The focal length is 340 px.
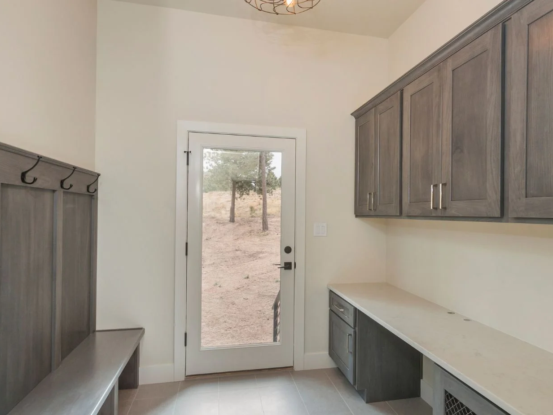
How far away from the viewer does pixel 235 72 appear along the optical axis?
3003 mm

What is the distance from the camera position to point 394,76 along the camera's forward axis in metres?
3.12

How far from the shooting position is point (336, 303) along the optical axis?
2.91 meters

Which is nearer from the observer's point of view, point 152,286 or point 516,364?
point 516,364

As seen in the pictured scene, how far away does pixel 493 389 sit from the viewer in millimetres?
1229

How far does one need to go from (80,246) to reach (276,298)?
159cm

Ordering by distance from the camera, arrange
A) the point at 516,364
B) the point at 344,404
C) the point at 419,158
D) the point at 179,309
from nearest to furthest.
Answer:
1. the point at 516,364
2. the point at 419,158
3. the point at 344,404
4. the point at 179,309

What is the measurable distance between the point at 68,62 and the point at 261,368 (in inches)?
108

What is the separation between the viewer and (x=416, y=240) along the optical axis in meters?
2.69

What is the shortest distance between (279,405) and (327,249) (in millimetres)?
1308

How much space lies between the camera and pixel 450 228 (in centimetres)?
230

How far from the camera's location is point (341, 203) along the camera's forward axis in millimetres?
3146

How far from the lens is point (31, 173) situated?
1.80 metres

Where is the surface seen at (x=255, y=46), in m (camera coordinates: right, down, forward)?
(-0.18, -1.43, 3.03)

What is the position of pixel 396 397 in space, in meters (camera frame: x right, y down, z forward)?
(0.92, 1.45, 2.53)

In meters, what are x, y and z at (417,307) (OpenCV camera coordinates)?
(0.99, 0.70, 2.32)

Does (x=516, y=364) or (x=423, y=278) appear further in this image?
(x=423, y=278)

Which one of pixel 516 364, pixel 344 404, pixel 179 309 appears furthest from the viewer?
pixel 179 309

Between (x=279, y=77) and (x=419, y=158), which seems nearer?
(x=419, y=158)

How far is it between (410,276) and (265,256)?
49.1 inches

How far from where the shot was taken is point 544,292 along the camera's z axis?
5.18 feet

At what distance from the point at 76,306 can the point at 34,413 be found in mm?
900

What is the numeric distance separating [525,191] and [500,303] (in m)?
0.84
